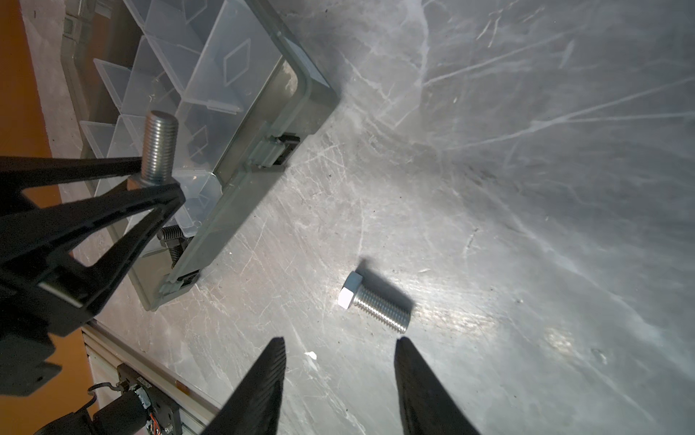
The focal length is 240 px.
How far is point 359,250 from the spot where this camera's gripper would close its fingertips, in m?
0.10

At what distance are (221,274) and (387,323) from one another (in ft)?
0.65

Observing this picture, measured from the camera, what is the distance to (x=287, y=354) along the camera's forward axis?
0.24 meters

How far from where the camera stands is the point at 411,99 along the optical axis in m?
0.15

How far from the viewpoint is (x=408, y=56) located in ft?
0.49

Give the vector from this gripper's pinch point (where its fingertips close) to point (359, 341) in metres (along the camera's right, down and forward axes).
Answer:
(0.017, 0.048, 0.104)

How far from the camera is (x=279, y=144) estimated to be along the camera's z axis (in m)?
0.16

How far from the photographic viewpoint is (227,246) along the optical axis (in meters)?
0.26

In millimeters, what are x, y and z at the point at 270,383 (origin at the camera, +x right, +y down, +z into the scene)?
(-22, 51, 77)

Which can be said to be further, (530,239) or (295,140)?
(295,140)

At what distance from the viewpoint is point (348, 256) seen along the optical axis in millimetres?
191

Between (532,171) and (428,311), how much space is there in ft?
0.33

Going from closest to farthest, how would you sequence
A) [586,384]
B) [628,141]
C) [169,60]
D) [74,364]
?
[628,141] → [586,384] → [169,60] → [74,364]

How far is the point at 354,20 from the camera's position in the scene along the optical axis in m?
0.16

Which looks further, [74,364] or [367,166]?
[74,364]

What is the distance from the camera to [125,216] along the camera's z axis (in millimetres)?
141

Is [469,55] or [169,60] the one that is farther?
[169,60]

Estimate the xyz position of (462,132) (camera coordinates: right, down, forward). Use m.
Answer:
(0.071, -0.042, 0.140)

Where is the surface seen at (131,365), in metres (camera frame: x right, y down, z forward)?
(-0.394, 0.274, 0.461)

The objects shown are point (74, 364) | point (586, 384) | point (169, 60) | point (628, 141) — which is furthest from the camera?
point (74, 364)

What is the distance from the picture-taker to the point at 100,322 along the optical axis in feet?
1.68

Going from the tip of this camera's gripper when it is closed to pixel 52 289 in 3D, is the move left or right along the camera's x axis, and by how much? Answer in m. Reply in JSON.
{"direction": "left", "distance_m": 0.137}

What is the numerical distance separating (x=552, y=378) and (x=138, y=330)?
552 millimetres

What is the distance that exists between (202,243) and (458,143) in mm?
207

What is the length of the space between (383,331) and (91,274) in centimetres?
18.7

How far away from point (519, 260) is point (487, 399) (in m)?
0.09

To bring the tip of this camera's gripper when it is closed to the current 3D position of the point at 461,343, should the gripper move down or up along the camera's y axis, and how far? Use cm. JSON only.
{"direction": "down", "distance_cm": 3.0}
